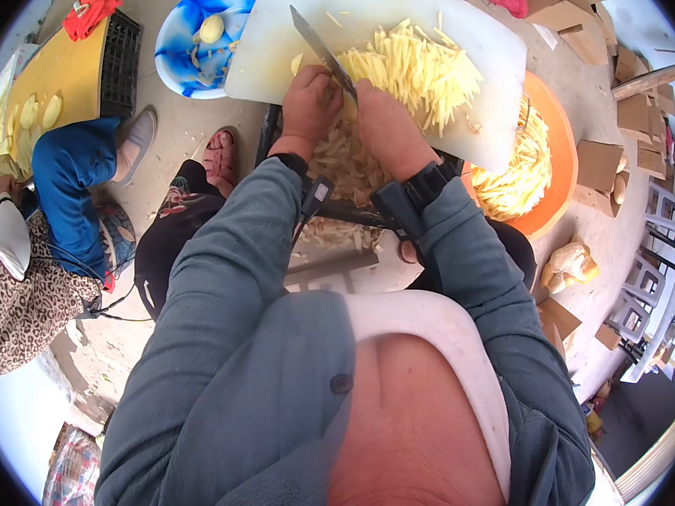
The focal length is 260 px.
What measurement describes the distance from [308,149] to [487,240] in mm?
267

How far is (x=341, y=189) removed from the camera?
53.3cm

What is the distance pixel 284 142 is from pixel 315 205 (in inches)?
3.94

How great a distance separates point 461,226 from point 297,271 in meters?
0.560

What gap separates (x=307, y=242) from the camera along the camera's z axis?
2.406 ft

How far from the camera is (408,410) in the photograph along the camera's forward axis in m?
0.160

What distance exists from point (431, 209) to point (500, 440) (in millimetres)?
238

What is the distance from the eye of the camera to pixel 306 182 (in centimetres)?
34.5

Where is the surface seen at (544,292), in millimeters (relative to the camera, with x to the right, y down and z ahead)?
(1023, 207, 966)

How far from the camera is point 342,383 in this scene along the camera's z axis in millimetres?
148

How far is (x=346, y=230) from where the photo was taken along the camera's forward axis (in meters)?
0.731

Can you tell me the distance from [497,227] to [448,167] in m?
0.130

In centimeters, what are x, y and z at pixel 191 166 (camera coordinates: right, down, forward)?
(-27.6, -16.1, 41.2)

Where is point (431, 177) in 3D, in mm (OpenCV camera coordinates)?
(101, -81, 259)

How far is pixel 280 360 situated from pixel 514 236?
0.356 meters

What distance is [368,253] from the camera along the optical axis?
2.525ft

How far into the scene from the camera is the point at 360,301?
8.73 inches

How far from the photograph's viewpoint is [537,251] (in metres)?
0.868
